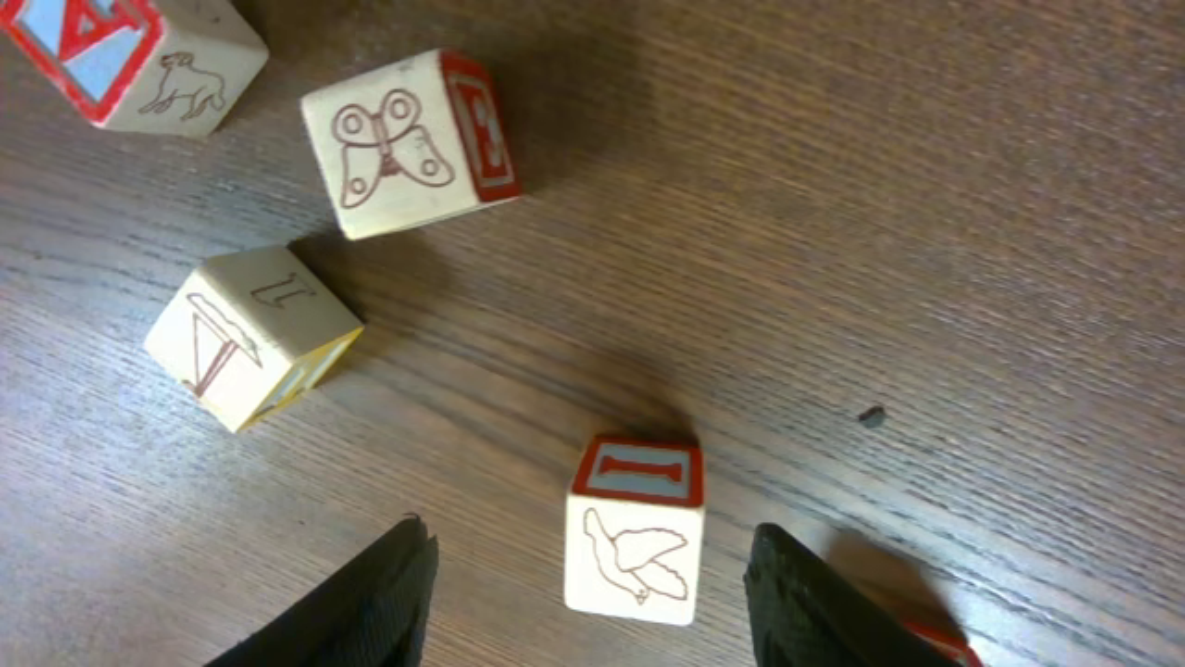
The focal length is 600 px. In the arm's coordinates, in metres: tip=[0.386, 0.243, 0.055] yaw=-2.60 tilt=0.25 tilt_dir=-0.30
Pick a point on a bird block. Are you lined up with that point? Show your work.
Bird block: pixel (636, 493)
Where the gripper would land: (628, 409)
Error right in the picture ≈ 0.004 m
Error up in the picture ≈ -0.008 m
Picture right, in the arm's axes = (cos(yaw), sin(yaw)) = (cos(-2.60), sin(-2.60)) = (-0.857, -0.516)
Picture up, in the arm's axes = (-sin(yaw), cos(yaw)) = (0.516, -0.857)
Move = error right × picture right + error up × picture up = 0.004 × (-0.857, -0.516) + (-0.008) × (0.516, -0.857) = (-0.008, 0.005) m
Target = tip + move = (0.386, 0.243) + (-0.008, 0.005) = (0.378, 0.248) m
Distance to move = √((-0.008)² + 0.005²) = 0.009 m
Lined up (within 0.02 m)? 0.009 < 0.02, so yes
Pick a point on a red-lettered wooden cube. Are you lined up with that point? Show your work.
Red-lettered wooden cube: pixel (400, 123)
Where the gripper would land: (628, 409)
Error right in the picture ≈ -0.042 m
Error up in the picture ≈ 0.068 m
Picture right, in the arm's axes = (cos(yaw), sin(yaw)) = (cos(-2.60), sin(-2.60)) = (-0.857, -0.516)
Picture up, in the arm's axes = (-sin(yaw), cos(yaw)) = (0.516, -0.857)
Move = error right × picture right + error up × picture up = -0.042 × (-0.857, -0.516) + 0.068 × (0.516, -0.857) = (0.071, -0.037) m
Target = tip + move = (0.386, 0.243) + (0.071, -0.037) = (0.457, 0.206) m
Distance to move = √(0.071² + (-0.037)²) = 0.080 m
Lined up (within 0.02 m)? 0.080 ≥ 0.02, so no
